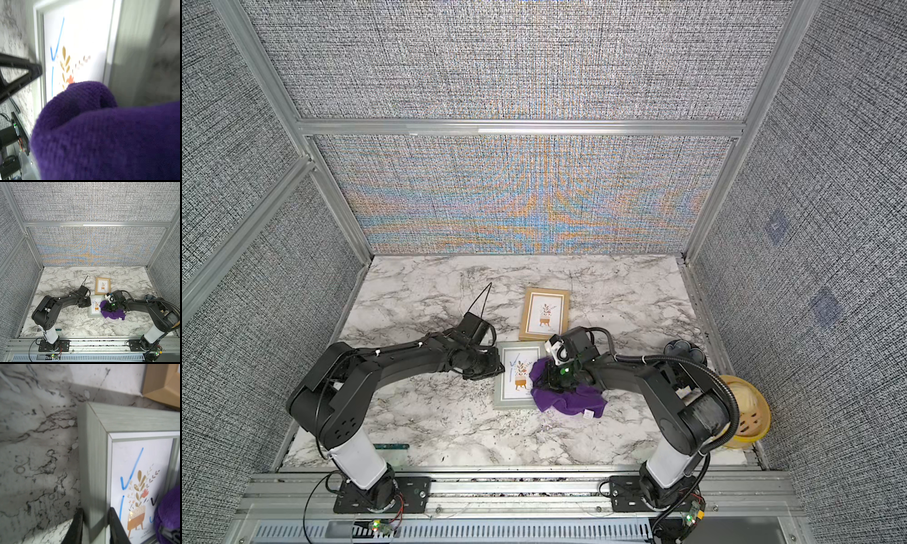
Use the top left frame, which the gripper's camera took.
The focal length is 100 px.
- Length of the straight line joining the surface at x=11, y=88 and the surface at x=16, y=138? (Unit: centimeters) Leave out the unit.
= 34.1
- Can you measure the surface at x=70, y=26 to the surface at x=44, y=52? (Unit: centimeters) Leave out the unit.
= 5.8
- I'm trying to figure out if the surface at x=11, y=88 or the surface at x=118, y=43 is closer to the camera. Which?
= surface at x=118, y=43
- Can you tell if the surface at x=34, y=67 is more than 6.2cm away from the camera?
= Yes
